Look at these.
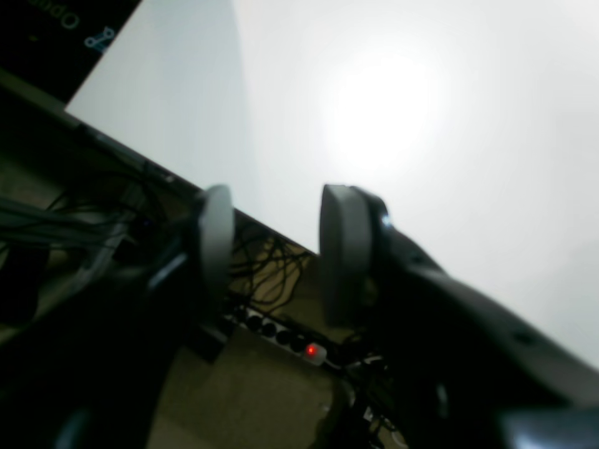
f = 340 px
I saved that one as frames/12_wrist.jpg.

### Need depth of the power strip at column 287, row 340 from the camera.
87.6 centimeters

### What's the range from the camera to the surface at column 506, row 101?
27.4 centimeters

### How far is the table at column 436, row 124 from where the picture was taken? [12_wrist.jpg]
26.7 centimeters

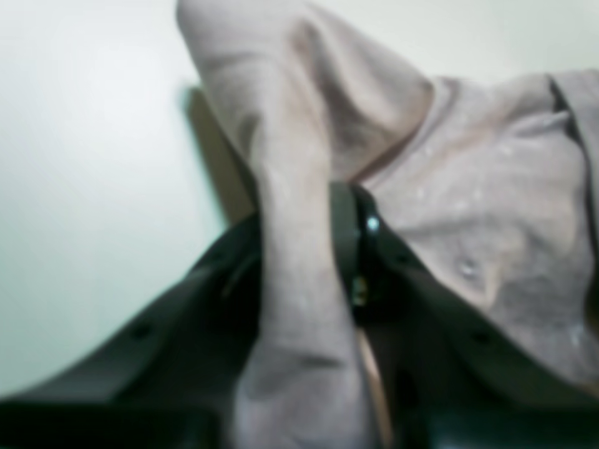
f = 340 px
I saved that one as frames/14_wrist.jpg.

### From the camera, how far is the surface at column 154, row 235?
10.1 centimeters

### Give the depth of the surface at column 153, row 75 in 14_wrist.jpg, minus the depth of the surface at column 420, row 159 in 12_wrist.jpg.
-15.3 centimeters

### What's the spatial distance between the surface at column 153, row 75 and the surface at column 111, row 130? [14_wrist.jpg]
2.3 centimeters

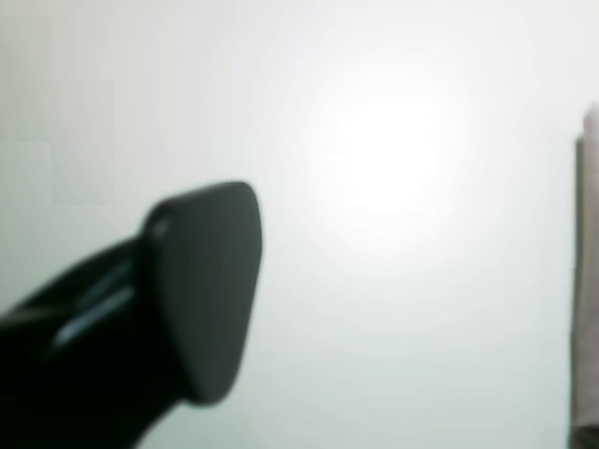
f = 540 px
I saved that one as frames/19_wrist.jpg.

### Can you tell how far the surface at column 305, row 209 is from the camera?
25.4 centimeters

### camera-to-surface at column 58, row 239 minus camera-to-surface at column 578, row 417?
6.2 centimeters

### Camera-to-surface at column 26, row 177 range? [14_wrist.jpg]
9.3 centimeters

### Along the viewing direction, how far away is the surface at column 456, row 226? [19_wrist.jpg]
24.3 centimeters

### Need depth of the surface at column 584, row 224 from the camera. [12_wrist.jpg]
26.1 centimeters

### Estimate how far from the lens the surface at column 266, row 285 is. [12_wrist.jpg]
94.7 centimeters

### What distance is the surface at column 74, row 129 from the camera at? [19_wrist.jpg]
28.0 centimeters

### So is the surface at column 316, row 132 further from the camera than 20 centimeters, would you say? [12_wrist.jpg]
Yes

